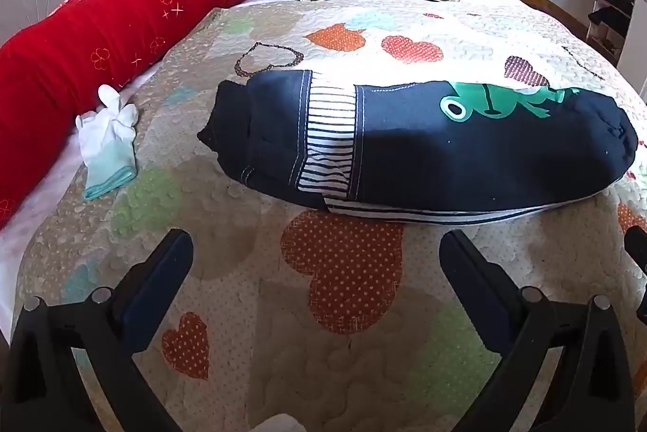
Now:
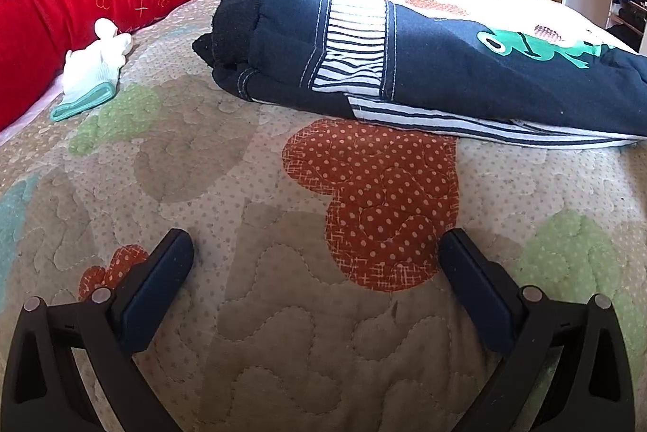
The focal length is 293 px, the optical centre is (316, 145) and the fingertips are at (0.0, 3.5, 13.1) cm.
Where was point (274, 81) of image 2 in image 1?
[269, 178]
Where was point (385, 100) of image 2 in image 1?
[351, 200]
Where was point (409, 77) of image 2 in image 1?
[371, 177]
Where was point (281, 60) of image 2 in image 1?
[272, 164]
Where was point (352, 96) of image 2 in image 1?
[327, 197]
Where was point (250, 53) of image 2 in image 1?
[248, 157]
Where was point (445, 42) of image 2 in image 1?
[404, 136]
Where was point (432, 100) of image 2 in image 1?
[387, 198]
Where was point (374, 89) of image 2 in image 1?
[343, 193]
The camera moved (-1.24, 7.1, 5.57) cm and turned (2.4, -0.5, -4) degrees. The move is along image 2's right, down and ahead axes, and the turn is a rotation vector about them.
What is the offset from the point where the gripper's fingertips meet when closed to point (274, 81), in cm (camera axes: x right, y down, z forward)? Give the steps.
Match in image 1: (269, 178)
Lens distortion: small
With the camera's turn undone = (269, 178) rotated by (-2.4, 0.5, 4) degrees = (269, 187)
Disparity in y = 187 − 81 = 106 px
Pixels from centre = 187 − 145 = 42 px
Depth = (focal length × move down − pixels from centre × move ahead) / disparity = (293 × 7.1 − 42 × 5.57) / 106 = (2080.3 − 233.94) / 106 = 1846.36 / 106 = 17.4 cm
Right of the camera = (x − centre x) × depth / focal length = (274 − 316) × 17.4 / 293 = -2.5 cm
Down from the camera = (y − centre y) × depth / focal length = (81 − 145) × 17.4 / 293 = -3.8 cm
Offset = (right, down, depth) − fingertips = (-2.5, -3.8, 17.4) − (0.0, 3.5, 13.1) = (-2.5, -7.3, 4.3) cm
Is that point where the fingertips would close? no
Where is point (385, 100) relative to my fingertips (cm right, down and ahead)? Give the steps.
Match in image 1: (351, 200)
Lens distortion: small
With the camera's turn undone = (351, 200) rotated by (-2.4, 0.5, 4) degrees = (350, 215)
Disparity in y = 215 − 100 = 115 px
Pixels from centre = 215 − 145 = 70 px
Depth = (focal length × move down − pixels from centre × move ahead) / disparity = (293 × 7.1 − 70 × 5.57) / 115 = (2080.3 − 389.9) / 115 = 1690.4 / 115 = 14.7 cm
Right of the camera = (x − centre x) × depth / focal length = (385 − 316) × 14.7 / 293 = 3.5 cm
Down from the camera = (y − centre y) × depth / focal length = (100 − 145) × 14.7 / 293 = -2.3 cm
Offset = (right, down, depth) − fingertips = (3.5, -2.3, 14.7) − (0.0, 3.5, 13.1) = (3.5, -5.8, 1.6) cm
Is that point where the fingertips would close? no
